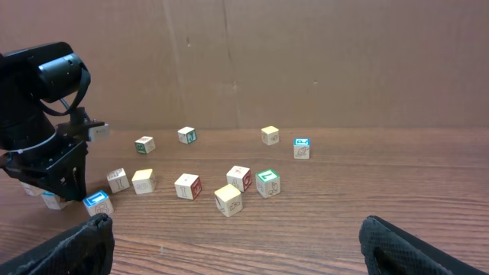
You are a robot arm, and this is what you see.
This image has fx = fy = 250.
<question>If the robot clears objects from right to left in the image, which does it pick first, the blue-faced cube at pixel [301, 142] or the pale cube at pixel [97, 202]?
[A] the pale cube
[B] the blue-faced cube</question>
<answer>B</answer>
<question>To swap the pale cube at pixel [97, 202] and the wooden cube at pixel [228, 194], which way should someone at the camera slide the pale cube at pixel [97, 202], right or left?
[A] left
[B] right</question>
<answer>B</answer>
<question>If a horizontal line swept down the image from its top edge, which would it touch first, the wooden cube at pixel [228, 194] or the blue-faced cube at pixel [301, 142]?
[A] the wooden cube
[B] the blue-faced cube</question>
<answer>B</answer>
<question>If the gripper ignored the item closer to the image's top edge, which of the wooden cube at pixel [228, 194] or the blue-faced cube at pixel [301, 142] would it pick?
[A] the blue-faced cube
[B] the wooden cube</question>
<answer>B</answer>
<question>Sideways bump of the blue-faced cube at pixel [301, 142] with the gripper: leading edge is left or right, camera view?
[A] left
[B] right</question>
<answer>B</answer>
